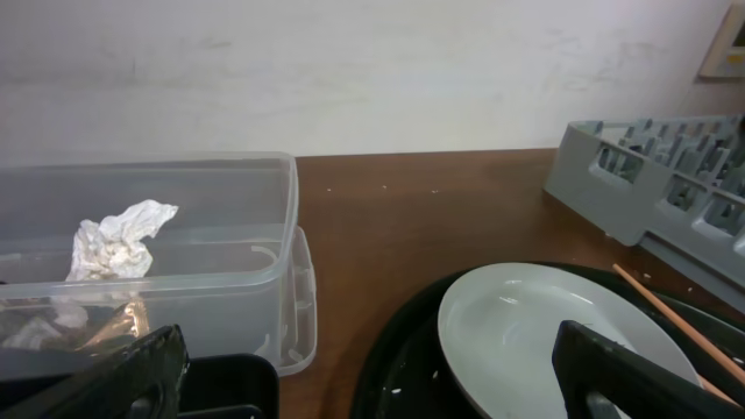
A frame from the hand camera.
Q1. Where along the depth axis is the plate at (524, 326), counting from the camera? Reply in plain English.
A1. The distance from the camera to the plate at (524, 326) is 32.5 centimetres.

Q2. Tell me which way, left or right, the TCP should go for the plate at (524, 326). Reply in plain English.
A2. Horizontally, the plate at (524, 326) is offset from the gripper to the right.

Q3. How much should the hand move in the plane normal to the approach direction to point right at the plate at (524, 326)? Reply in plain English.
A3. In gripper coordinates, pointing the fingers straight at the plate at (524, 326) calls for a shift of 13.1 centimetres right and 16.1 centimetres down.

